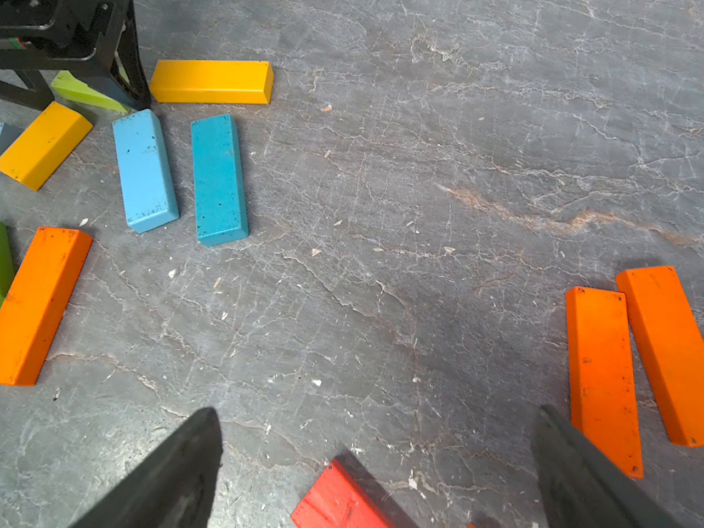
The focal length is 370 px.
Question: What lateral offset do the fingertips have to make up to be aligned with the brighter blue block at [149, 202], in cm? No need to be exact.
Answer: Probably 16 cm left.

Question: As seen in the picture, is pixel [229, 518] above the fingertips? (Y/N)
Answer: N.

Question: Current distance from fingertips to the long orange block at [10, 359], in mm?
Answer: roughly 243 mm

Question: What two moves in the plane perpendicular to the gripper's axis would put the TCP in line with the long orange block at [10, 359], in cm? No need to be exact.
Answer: Move the gripper 21 cm left and 7 cm down.

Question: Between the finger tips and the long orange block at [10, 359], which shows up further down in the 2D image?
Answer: In the 2D image, the finger tips appear further down.

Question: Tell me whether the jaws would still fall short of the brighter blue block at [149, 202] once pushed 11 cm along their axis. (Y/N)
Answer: Y

